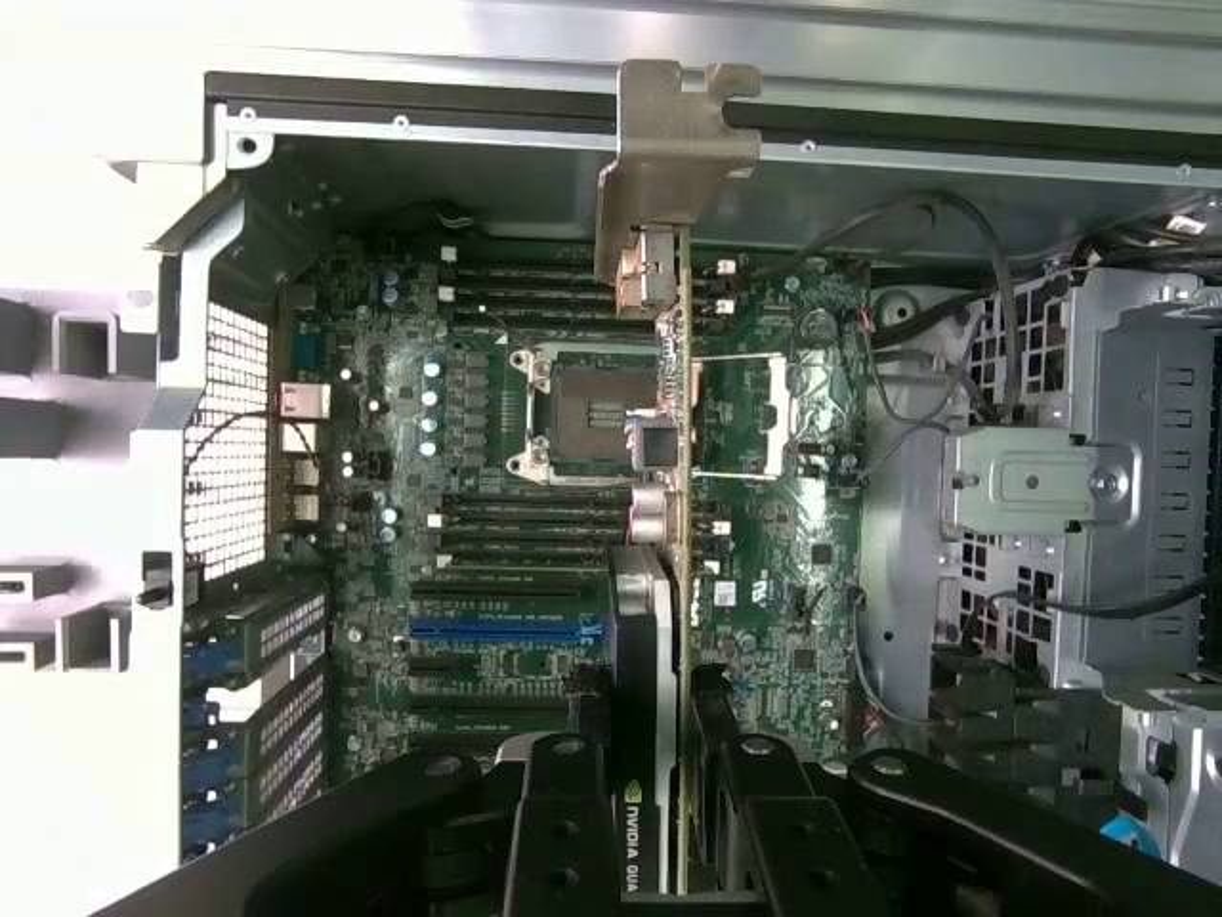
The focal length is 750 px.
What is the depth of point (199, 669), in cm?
27.9
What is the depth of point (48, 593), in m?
0.391
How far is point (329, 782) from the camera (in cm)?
40.3
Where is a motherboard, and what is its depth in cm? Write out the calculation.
Pixel: (464, 501)
Edge pixels: (287, 509), (858, 519)
Size in pixels = sqrt((858 - 287)^2 + (519 - 509)^2) = 571 px
Real size ≈ 30.4 cm
Distance from the camera = focal length * real size / size in pixels = 750 * 30.4 / 571 = 39.9 cm
